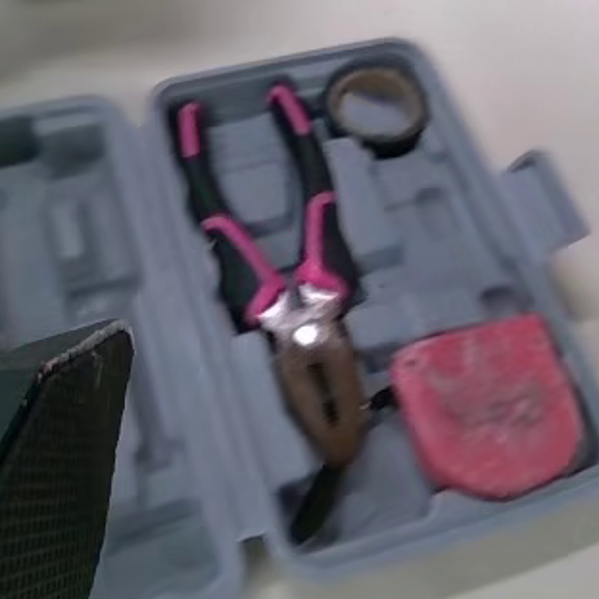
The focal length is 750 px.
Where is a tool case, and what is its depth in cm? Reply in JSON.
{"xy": [85, 237], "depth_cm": 27.6}
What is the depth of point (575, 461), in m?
0.24
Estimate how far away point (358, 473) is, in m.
0.24
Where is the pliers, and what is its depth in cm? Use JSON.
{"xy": [298, 310], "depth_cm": 26.1}
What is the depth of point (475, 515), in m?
0.23
